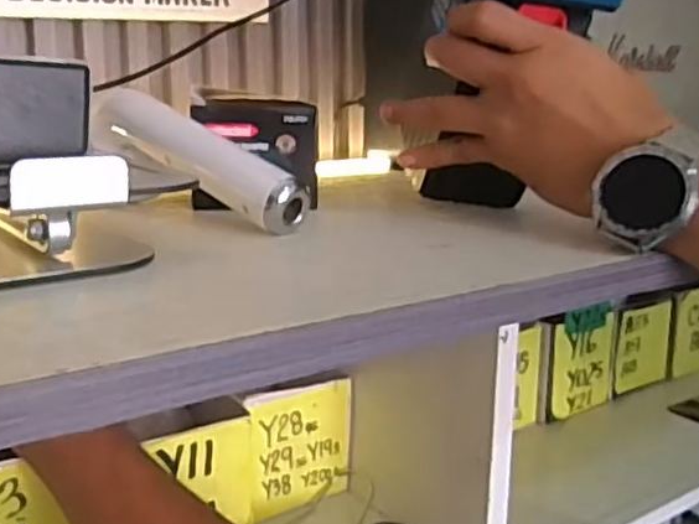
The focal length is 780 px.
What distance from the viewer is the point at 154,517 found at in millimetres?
380

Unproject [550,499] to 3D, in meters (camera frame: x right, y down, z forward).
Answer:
(0.180, 0.215, 0.738)

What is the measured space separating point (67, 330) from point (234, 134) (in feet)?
0.84

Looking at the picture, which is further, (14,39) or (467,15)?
(14,39)

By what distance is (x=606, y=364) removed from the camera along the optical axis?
76.3 centimetres

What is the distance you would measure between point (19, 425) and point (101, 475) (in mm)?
198

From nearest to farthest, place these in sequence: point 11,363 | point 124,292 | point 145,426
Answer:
point 11,363
point 124,292
point 145,426

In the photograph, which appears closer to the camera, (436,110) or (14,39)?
(436,110)

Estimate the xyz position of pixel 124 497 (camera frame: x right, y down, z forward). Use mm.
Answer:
(-113, 118, 389)

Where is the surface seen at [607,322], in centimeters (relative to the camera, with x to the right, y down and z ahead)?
(23.8, 5.5, 75.1)

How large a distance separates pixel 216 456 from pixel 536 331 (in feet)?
1.07

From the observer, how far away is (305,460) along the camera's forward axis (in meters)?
0.57

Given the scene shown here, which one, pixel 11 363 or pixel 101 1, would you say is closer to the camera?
pixel 11 363

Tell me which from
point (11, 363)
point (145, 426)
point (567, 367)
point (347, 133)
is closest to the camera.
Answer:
point (11, 363)

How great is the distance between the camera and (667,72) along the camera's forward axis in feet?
2.39

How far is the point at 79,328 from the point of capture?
0.26 m

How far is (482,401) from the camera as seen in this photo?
0.48 metres

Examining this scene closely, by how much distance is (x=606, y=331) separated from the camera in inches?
29.66

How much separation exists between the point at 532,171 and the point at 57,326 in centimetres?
26.9

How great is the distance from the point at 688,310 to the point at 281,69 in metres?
0.48

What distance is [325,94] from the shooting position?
777mm

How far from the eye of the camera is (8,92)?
31.3 centimetres

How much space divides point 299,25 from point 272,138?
0.29 meters
